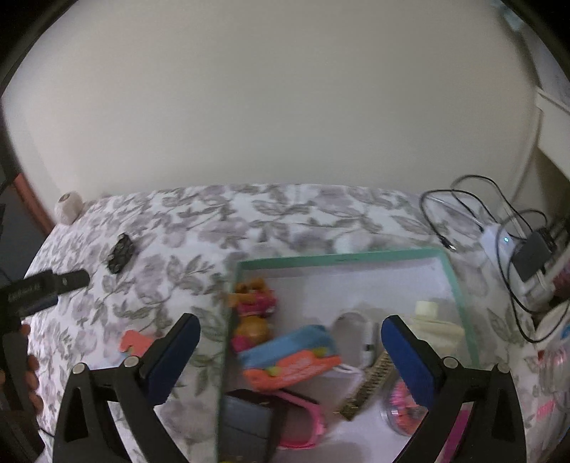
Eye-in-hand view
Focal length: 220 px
Would pixel column 418, row 383 be farther from the viewpoint than pixel column 316, row 315?
Answer: no
What's the camera depth reading for pixel column 321, row 99 (centimetres)? Reply in plain English.
Answer: The camera is 27.9 cm from pixel column 321, row 99.
what is distance of pixel column 219, row 242 to the camera
In centimetres, please. Reply in plain English.
Answer: Roughly 29.1 cm.
Looking at this photo, what's the depth of pixel column 125, row 119 (centimetres)? Reply in plain English.
Answer: 32.7 cm from the camera.
please estimate depth for pixel column 402, row 392
In centimetres, please. Reply in plain English.
Answer: Close to 12.8 cm.
What's the depth to pixel column 174, row 393 (centimetres)? Reply in plain English.
Answer: Close to 16.7 cm.
